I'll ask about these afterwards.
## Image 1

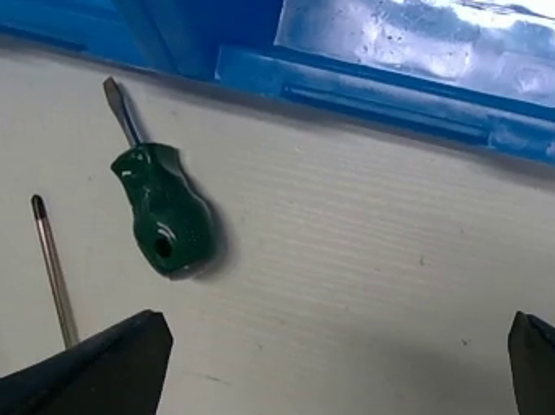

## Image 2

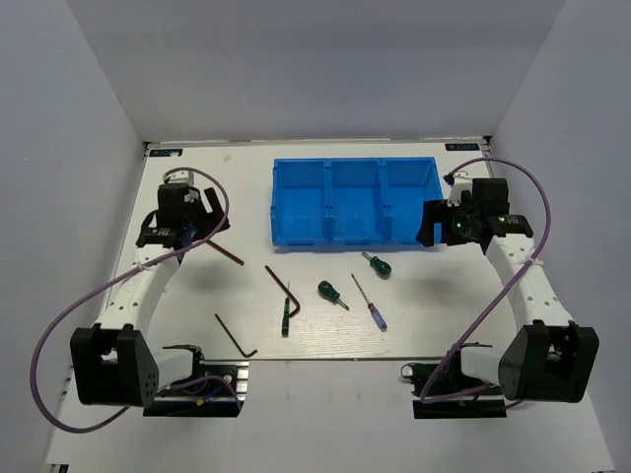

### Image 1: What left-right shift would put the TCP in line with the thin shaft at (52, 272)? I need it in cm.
14.9 cm to the left

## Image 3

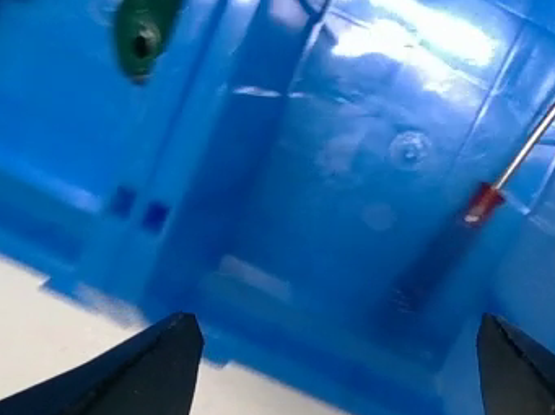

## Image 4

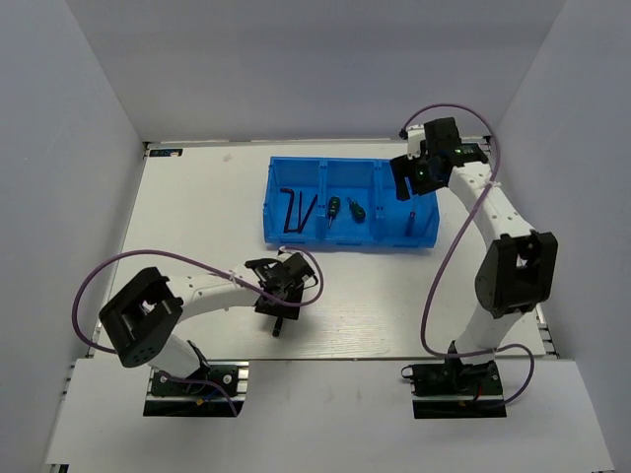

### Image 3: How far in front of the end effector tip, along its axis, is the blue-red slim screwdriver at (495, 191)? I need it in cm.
12.9 cm

